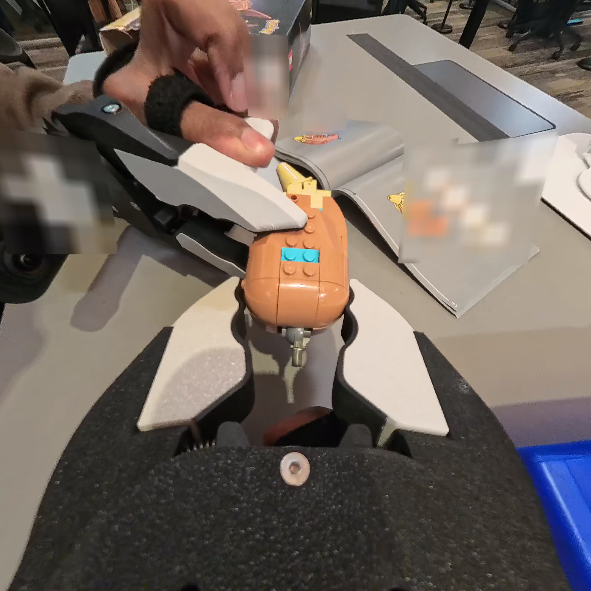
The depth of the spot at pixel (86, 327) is 210mm.
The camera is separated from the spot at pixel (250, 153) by 102mm.
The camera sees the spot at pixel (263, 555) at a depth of 40mm.
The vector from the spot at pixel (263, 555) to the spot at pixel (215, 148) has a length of 126mm.
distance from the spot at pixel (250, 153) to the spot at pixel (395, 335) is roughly 92mm
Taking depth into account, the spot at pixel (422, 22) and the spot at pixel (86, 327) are 4622mm apart.
